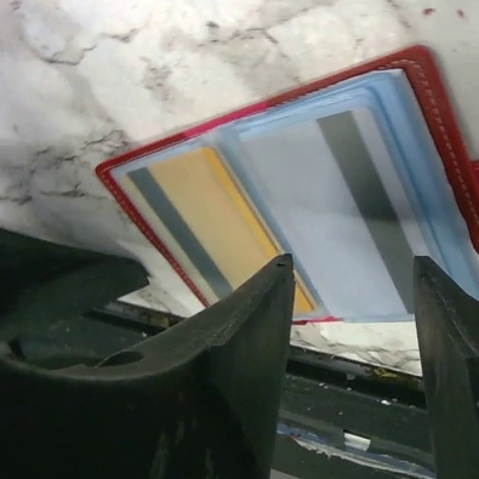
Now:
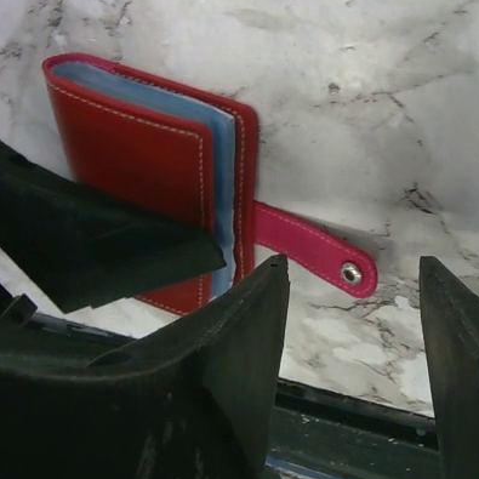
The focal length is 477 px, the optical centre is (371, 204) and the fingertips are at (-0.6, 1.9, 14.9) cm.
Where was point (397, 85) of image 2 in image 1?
[268, 20]
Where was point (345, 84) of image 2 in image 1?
[222, 21]
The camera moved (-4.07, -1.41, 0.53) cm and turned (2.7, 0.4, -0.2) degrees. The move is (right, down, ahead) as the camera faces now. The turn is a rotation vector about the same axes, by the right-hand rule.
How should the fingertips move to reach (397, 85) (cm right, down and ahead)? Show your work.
Match in image 1: (268, 20)
Lens distortion: small
Without the rotation = (268, 20) rotated by (-2.7, -0.4, 0.2) degrees = (267, 45)
Shift in x = 267 - 397 = -130 px
Pixels from centre = 267 - 371 = -104 px
Depth = (focal length * move right - pixels from centre * move ahead) / shift = (477 * (-4.07) - (-104) * 0.53) / (-130) = (-1941.39 - (-55.12)) / (-130) = -1886.27 / (-130) = 14.5 cm
Right of the camera = (x - centre x) * depth / focal length = (397 - 371) * 14.5 / 477 = 0.8 cm
Down from the camera = (y - centre y) * depth / focal length = (85 - 204) * 14.5 / 477 = -3.6 cm
From the fingertips = (right, down, depth) - fingertips = (0.8, -3.6, 14.5) - (-0.6, 1.9, 14.9) = (1.4, -5.5, -0.4) cm
Would the fingertips close on that exact spot? no
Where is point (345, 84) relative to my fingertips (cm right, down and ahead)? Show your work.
Match in image 1: (222, 21)
Lens distortion: small
Without the rotation = (222, 21) rotated by (-2.7, -0.4, 0.2) degrees = (221, 45)
Shift in x = 221 - 345 = -124 px
Pixels from centre = 221 - 371 = -150 px
Depth = (focal length * move right - pixels from centre * move ahead) / shift = (477 * (-4.07) - (-150) * 0.53) / (-124) = (-1941.39 - (-79.5)) / (-124) = -1861.89 / (-124) = 15.0 cm
Right of the camera = (x - centre x) * depth / focal length = (345 - 371) * 15.0 / 477 = -0.8 cm
Down from the camera = (y - centre y) * depth / focal length = (84 - 204) * 15.0 / 477 = -3.8 cm
From the fingertips = (right, down, depth) - fingertips = (-0.8, -3.8, 15.0) - (-0.6, 1.9, 14.9) = (-0.2, -5.7, 0.1) cm
Would the fingertips close on that exact spot? no
